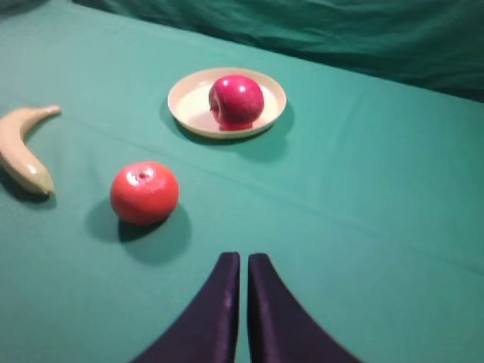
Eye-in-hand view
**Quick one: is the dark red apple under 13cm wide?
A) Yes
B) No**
A

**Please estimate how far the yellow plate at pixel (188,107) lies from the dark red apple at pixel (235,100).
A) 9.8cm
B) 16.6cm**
A

